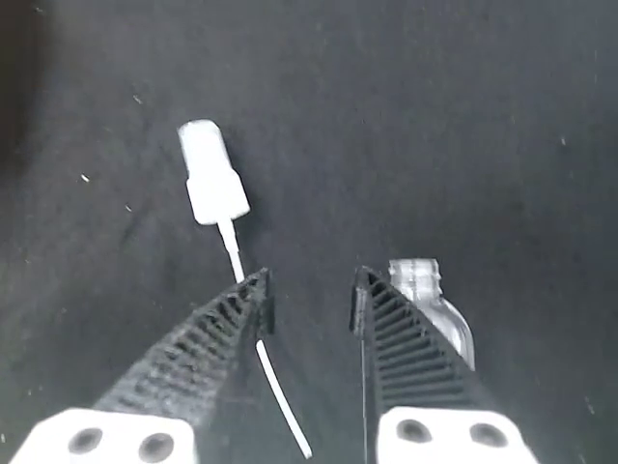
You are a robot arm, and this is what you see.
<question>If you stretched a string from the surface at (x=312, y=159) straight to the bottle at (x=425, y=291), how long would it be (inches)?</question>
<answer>Around 3.1 inches.</answer>
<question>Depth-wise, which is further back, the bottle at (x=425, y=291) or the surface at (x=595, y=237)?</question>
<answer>The surface at (x=595, y=237).</answer>
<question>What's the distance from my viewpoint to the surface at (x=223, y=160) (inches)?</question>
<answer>Around 7.6 inches.</answer>
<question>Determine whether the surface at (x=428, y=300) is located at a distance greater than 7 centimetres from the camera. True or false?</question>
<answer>True.</answer>
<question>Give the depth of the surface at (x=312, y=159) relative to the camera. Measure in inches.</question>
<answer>Around 8.0 inches.</answer>
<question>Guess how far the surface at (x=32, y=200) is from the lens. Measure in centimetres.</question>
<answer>Around 21.0 centimetres.</answer>
